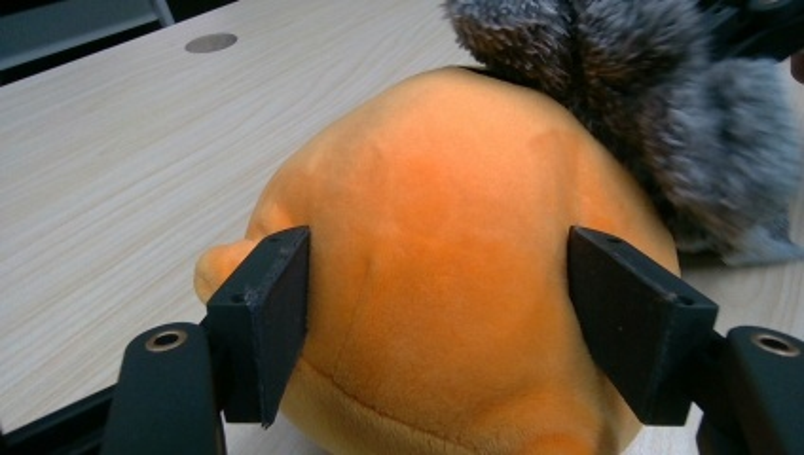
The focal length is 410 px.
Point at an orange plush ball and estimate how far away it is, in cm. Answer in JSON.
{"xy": [438, 188], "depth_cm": 8.6}
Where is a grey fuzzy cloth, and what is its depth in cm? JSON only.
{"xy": [687, 112], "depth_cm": 11.2}
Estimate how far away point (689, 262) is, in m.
0.185
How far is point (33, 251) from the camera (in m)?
0.212
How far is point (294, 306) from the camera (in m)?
0.080
